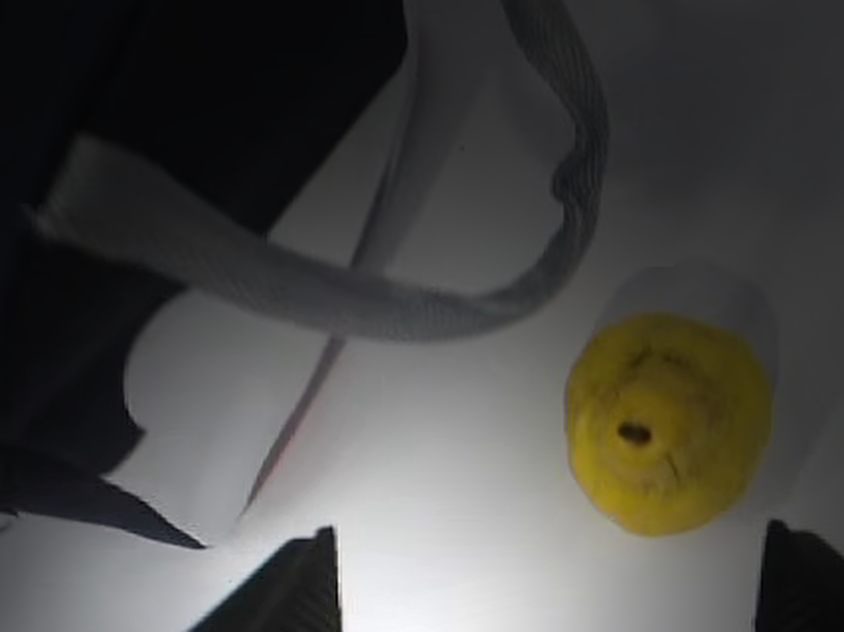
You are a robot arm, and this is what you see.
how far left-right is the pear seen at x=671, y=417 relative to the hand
Should be 42 mm right.
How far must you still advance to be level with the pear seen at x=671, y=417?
163 mm from the fingertips.
